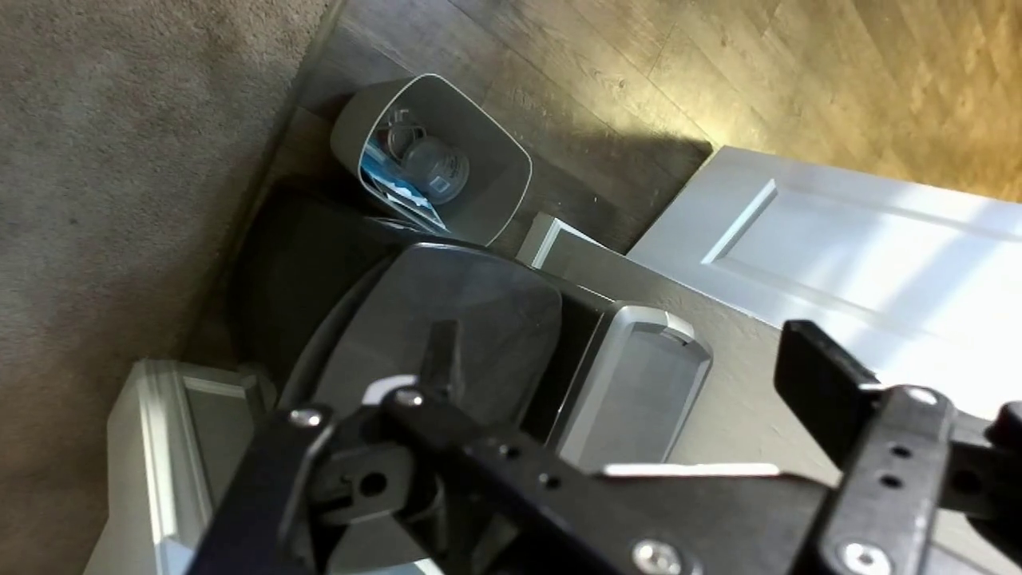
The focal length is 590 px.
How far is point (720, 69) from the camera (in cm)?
152.1
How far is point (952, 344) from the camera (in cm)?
106.3
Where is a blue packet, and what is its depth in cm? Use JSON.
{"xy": [395, 184], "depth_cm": 96.6}
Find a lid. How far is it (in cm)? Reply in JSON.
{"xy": [488, 295], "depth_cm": 65.3}
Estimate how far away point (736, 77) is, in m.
1.565
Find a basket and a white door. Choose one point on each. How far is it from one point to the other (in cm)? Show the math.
Basket: at (491, 172), depth ≈ 102.9 cm
White door: at (846, 248), depth ≈ 127.5 cm
Offset in the image plane ≈ 77.2 cm
Depth offset = 127.5 − 102.9 = 24.6 cm
Straight-line distance = √(offset in the image plane² + depth offset²) = √(77.2² + 24.6²) = 81.0 cm
